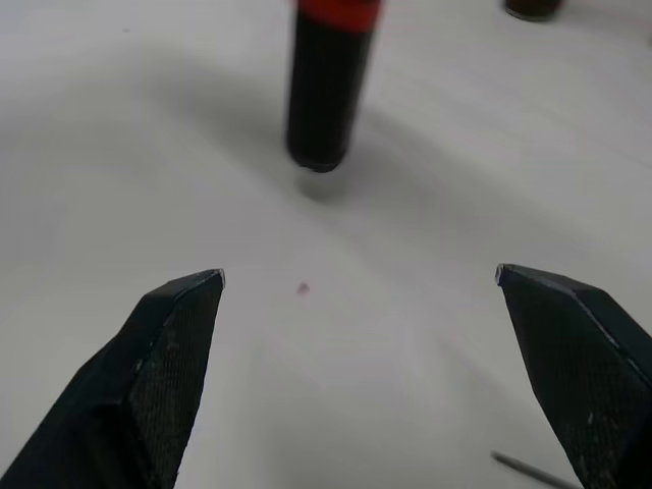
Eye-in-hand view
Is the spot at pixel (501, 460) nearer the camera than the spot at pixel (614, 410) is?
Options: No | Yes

No

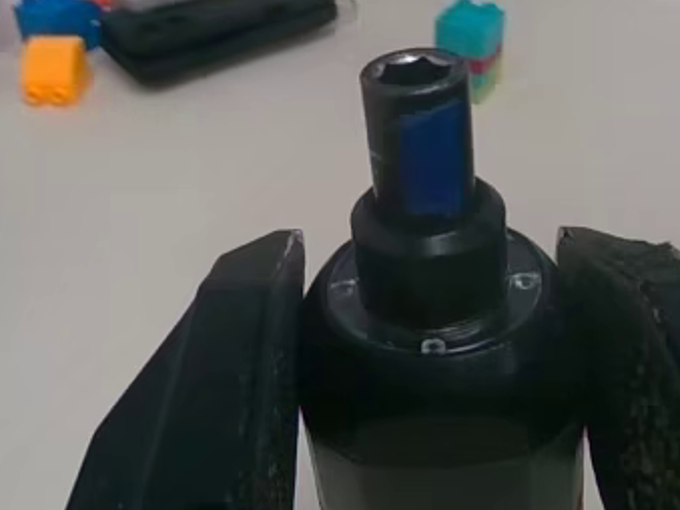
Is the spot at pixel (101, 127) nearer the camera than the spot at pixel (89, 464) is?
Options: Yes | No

No

